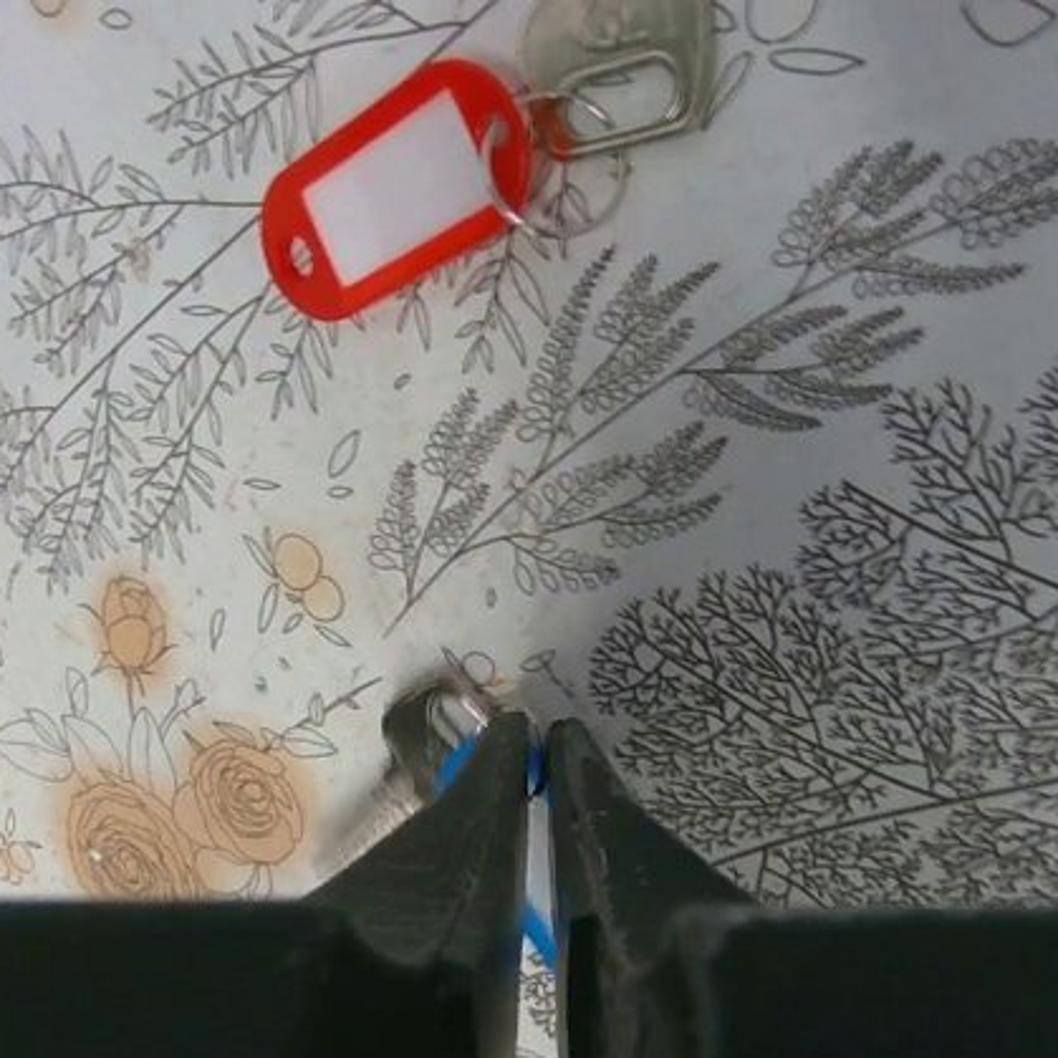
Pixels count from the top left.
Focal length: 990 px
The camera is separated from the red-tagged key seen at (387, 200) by 13.4 cm.
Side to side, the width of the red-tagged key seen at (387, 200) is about 2.2 cm.
